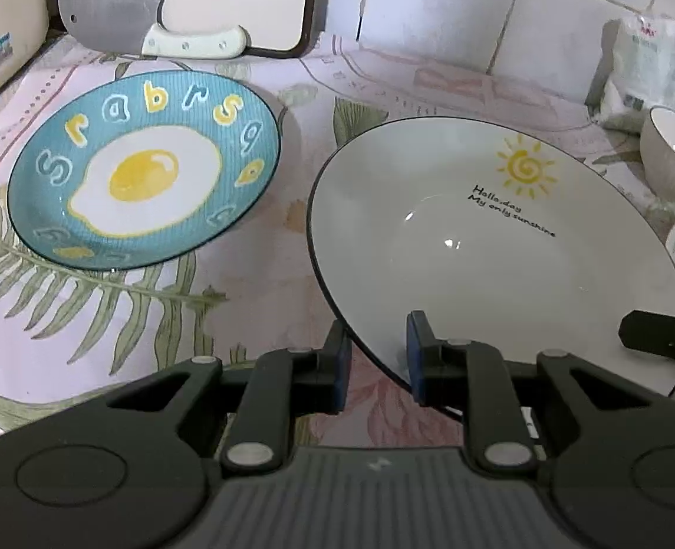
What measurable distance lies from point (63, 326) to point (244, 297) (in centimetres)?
11.3

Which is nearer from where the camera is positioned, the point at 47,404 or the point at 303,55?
the point at 47,404

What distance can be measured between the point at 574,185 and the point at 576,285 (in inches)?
2.42

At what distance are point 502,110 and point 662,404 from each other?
0.382m

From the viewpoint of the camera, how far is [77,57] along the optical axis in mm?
375

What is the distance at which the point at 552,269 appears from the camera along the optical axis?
0.209 metres

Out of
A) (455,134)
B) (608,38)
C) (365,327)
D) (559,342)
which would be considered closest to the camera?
(365,327)

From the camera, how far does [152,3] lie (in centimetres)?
35.4

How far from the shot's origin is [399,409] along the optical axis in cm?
21.6

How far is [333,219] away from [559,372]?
0.120m

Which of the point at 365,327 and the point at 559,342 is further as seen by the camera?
the point at 559,342

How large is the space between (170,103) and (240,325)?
0.659 ft

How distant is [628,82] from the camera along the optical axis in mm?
347

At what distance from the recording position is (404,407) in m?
0.217

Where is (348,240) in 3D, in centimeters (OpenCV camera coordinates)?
(0.4, -1.4, 18.7)

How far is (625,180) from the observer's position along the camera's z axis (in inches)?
13.58

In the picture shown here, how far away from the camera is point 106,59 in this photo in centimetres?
37.4

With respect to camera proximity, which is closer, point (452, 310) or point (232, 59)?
point (452, 310)

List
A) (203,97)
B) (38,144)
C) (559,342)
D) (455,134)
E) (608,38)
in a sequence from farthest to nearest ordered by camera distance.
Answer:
(608,38)
(203,97)
(38,144)
(455,134)
(559,342)

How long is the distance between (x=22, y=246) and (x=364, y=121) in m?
0.282

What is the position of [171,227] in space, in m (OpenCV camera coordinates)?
(-0.103, -0.027, 0.260)

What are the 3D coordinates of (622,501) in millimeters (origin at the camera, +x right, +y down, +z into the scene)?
(38, 33, 45)

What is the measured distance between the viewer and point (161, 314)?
0.235 metres
